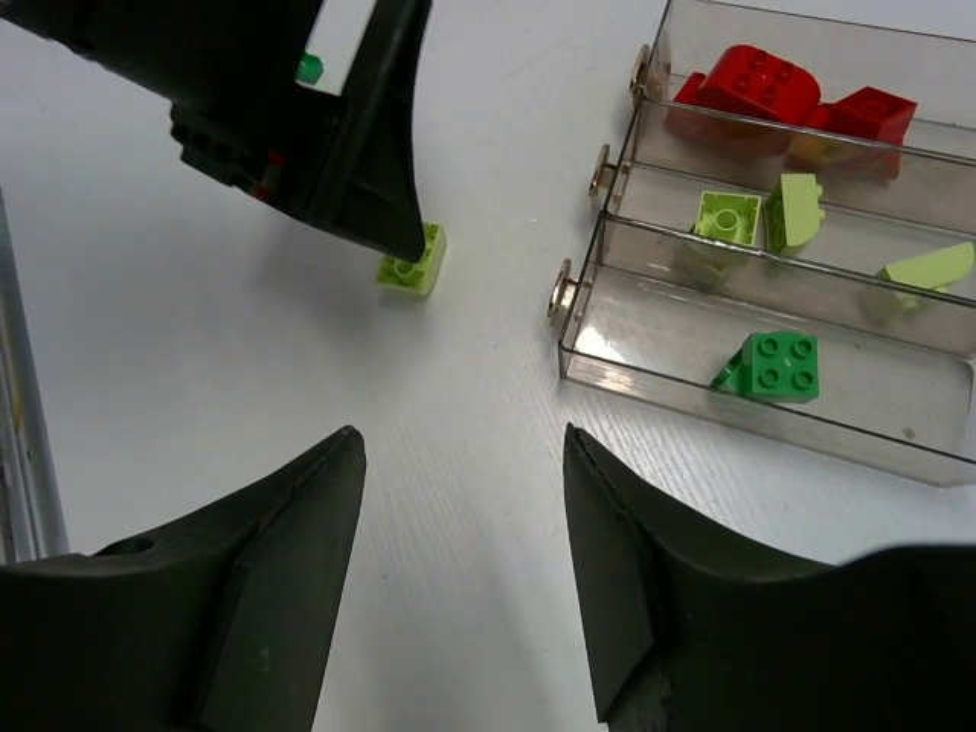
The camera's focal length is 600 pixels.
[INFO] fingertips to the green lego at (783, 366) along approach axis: 110 millimeters
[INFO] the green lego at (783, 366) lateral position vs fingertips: Right: 152 millimeters
